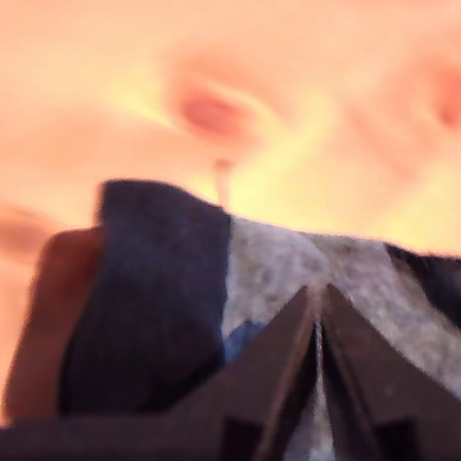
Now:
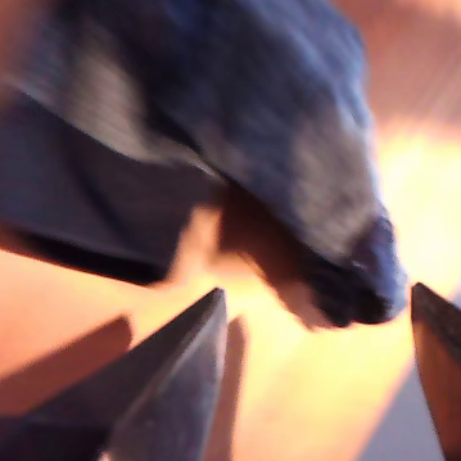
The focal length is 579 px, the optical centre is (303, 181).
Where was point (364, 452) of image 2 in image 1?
out of view
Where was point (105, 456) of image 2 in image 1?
on the gripper
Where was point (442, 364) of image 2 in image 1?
on the gripper
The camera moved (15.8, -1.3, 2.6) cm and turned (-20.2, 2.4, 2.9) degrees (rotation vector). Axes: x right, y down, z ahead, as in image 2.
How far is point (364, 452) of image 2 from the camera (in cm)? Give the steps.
Same point in image 1: out of view, so can't triangulate
Estimated depth ≈ 23.0 cm
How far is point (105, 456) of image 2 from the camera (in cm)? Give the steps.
Same point in image 1: it moves with the camera, so can't triangulate
Estimated depth ≈ 7.3 cm
